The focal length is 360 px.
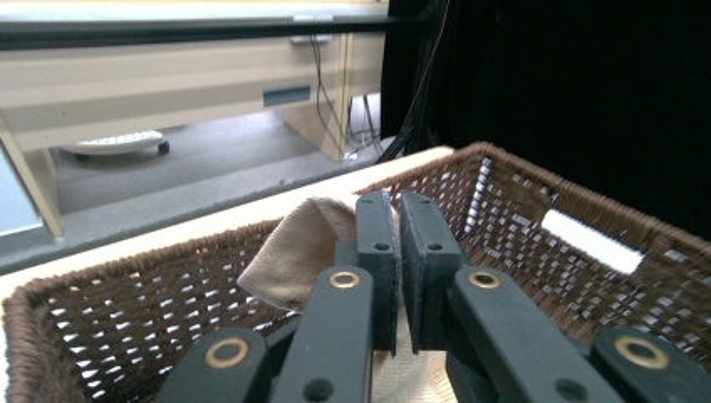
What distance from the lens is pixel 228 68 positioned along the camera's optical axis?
1.317 metres

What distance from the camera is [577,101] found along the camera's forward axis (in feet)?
3.967

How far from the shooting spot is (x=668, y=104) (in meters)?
1.008

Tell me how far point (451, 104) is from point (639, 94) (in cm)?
66.9

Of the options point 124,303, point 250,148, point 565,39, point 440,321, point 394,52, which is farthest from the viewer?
point 250,148

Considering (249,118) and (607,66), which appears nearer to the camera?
(607,66)

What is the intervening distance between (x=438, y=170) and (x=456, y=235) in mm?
107

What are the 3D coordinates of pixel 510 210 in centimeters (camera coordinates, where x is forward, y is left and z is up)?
(36.3, -15.7, -1.0)

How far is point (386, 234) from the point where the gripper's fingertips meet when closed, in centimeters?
2.7

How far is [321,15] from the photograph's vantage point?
1.364 meters

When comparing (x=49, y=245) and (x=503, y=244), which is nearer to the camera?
(x=503, y=244)

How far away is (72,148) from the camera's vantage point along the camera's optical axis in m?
1.570

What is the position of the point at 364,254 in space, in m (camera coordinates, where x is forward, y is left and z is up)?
(0.079, -0.002, -0.012)

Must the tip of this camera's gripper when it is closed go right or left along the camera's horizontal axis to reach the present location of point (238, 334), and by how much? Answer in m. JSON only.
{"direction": "left", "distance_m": 0.029}

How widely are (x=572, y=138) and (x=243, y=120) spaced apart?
1712 mm

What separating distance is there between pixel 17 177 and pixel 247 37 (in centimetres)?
82.0

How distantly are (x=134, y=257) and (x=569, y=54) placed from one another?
1.392m

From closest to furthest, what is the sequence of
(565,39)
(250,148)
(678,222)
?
1. (678,222)
2. (565,39)
3. (250,148)

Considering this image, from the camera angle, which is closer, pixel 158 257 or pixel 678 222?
pixel 158 257

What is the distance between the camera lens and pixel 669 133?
102.3cm

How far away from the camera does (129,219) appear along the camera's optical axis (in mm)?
1348

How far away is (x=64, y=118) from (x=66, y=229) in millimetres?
414

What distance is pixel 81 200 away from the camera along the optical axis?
1.413 m

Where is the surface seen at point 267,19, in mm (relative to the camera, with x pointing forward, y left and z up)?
(1165, 280, 584)

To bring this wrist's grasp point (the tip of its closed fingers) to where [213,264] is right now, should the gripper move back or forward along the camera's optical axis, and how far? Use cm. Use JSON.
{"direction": "forward", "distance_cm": 12.7}

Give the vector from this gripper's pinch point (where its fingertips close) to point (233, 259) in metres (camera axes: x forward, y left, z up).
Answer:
(0.135, 0.093, -0.033)

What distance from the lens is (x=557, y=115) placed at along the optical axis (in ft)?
4.188
